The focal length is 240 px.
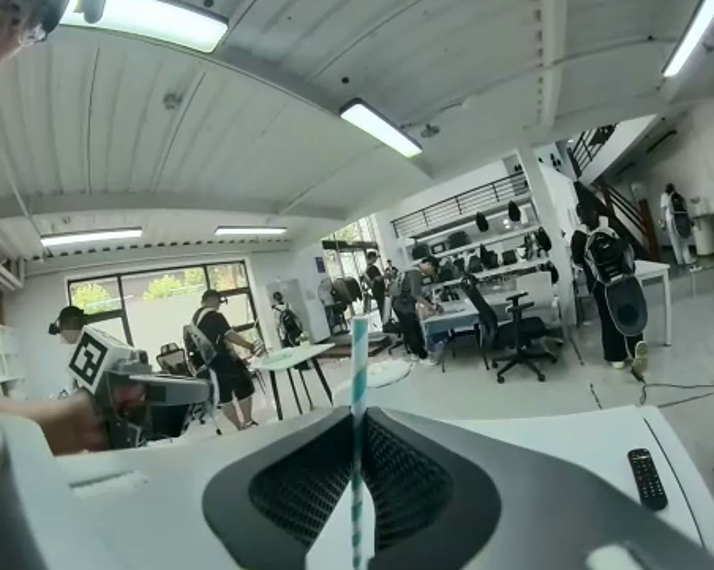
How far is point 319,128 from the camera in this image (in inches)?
85.48

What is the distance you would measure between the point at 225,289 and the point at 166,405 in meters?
5.24

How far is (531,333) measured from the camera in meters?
1.87

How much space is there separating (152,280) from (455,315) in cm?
516.0

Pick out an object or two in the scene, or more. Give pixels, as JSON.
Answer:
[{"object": "straw", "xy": [356, 368]}]

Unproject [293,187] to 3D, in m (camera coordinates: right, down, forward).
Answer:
(-0.922, -1.413, 3.280)

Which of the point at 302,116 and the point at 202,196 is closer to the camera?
the point at 302,116

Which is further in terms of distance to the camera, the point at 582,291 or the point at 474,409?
the point at 582,291

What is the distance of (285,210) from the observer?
355.9 centimetres

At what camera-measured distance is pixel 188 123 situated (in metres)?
1.53

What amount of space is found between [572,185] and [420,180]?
10.325 ft

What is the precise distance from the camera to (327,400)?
8.528 feet

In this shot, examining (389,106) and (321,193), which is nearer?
(389,106)

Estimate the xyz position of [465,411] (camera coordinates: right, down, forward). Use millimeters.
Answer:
(907, 1060, 1752)

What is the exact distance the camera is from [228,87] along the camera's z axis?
1.35 metres

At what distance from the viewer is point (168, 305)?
3.92 m

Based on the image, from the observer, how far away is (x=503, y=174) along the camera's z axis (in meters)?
7.24

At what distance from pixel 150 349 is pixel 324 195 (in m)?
4.18
